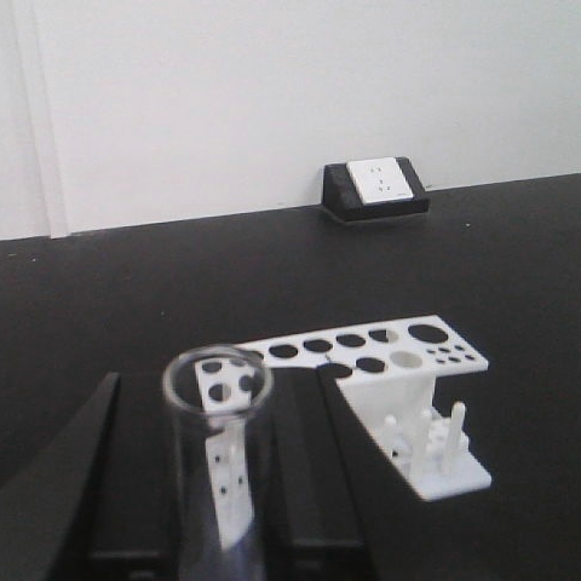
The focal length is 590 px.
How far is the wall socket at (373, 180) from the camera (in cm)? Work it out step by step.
True size: about 8.7 cm
Endpoints: (353, 183), (404, 177)
Apparent size = sqrt((404 - 353)^2 + (183 - 177)^2) = 51 px
Depth = focal length * true size / apparent size = 590 * 8.7 / 51 = 100.6 cm
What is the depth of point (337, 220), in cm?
94.6
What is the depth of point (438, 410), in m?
0.533
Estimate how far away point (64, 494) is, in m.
0.074
